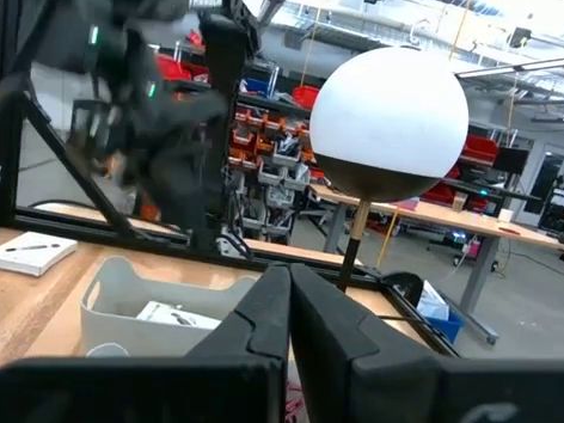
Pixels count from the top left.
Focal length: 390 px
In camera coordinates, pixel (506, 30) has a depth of 433.3 centimetres.
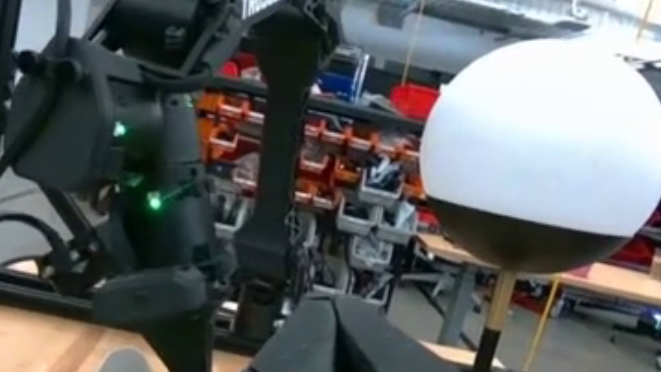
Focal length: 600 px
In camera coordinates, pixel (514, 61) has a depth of 49.2 centimetres.
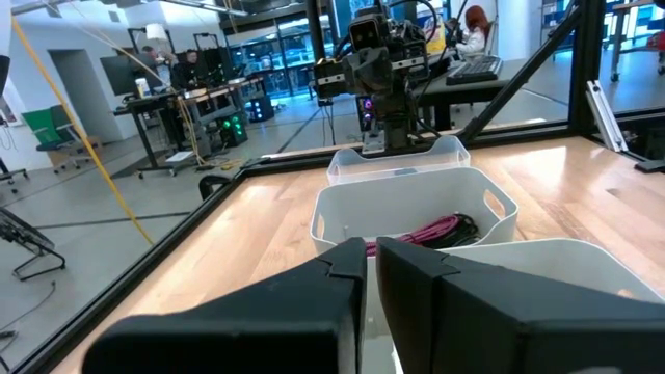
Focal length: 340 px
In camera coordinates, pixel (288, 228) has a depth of 53.1 centimetres.
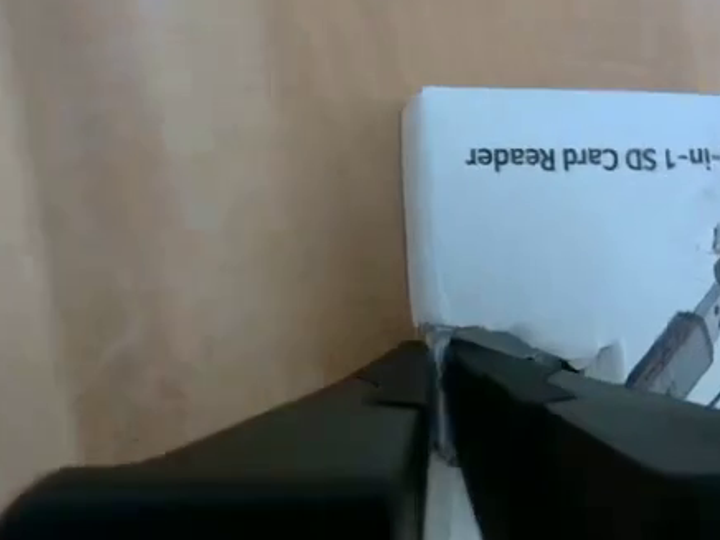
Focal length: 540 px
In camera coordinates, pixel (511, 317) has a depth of 10.2 centimetres.
